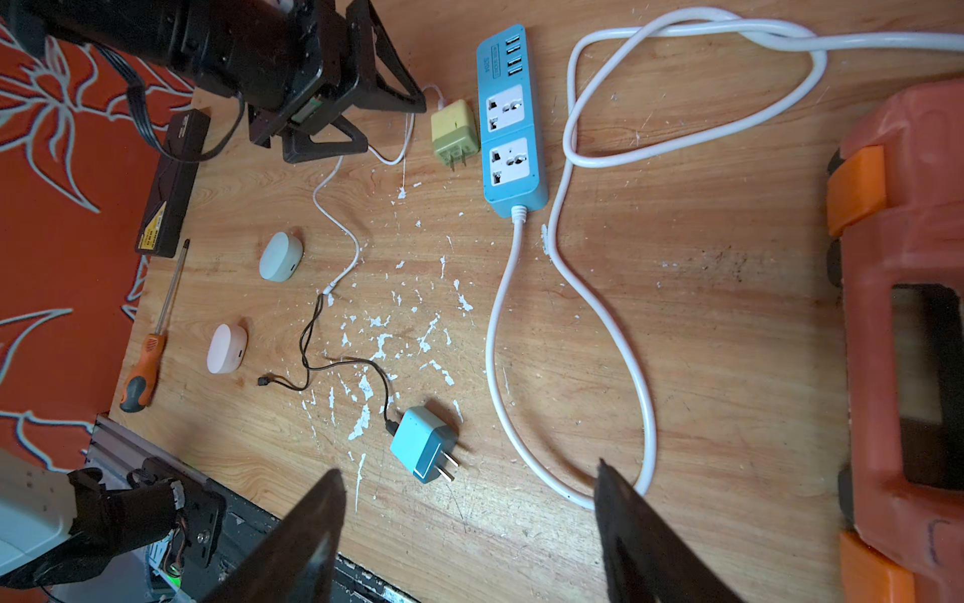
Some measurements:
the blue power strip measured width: 0.053 m
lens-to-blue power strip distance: 0.284 m
